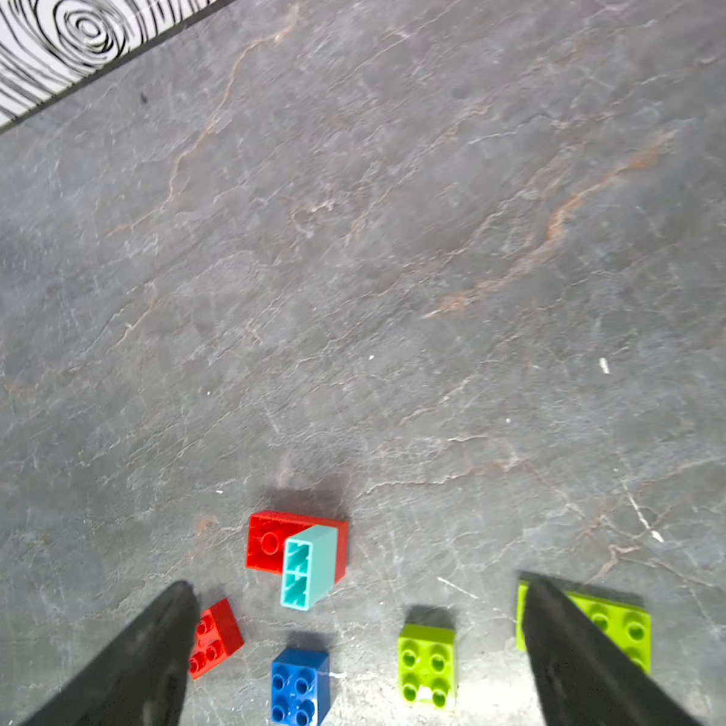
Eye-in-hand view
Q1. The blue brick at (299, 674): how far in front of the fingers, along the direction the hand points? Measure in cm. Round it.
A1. 8 centimeters.

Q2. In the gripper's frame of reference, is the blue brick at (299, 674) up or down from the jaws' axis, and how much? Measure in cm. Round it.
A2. 18 centimeters down.

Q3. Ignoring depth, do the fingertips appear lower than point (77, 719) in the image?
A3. No.

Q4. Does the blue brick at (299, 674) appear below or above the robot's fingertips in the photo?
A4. Below.

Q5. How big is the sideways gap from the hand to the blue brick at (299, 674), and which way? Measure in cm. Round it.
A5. 4 centimeters left.

